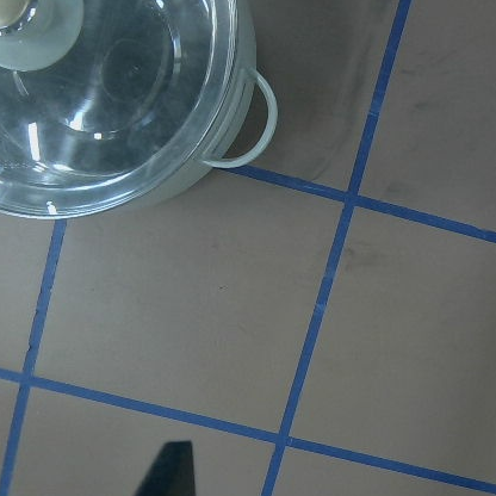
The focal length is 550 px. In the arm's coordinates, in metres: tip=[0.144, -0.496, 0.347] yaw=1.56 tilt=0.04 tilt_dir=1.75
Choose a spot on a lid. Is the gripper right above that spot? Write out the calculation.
Lid: at (124, 103)
Spot straight below the gripper: (317, 276)
Offset right in the picture ≈ -0.142 m
Offset up in the picture ≈ 0.144 m
Picture right, in the arm's axes = (cos(yaw), sin(yaw)) = (cos(1.56), sin(1.56)) = (0.011, 1.000)
Picture up, in the arm's axes = (-sin(yaw), cos(yaw)) = (-1.000, 0.011)
Move = offset right × picture right + offset up × picture up = -0.142 × (0.011, 1.000) + 0.144 × (-1.000, 0.011) = (-0.146, -0.140) m
Target = tip + move = (0.144, -0.496) + (-0.146, -0.140) = (-0.002, -0.636) m
Distance to move = √((-0.146)² + (-0.140)²) = 0.202 m
Lined up (within 0.02 m)? 0.202 ≥ 0.02, so no
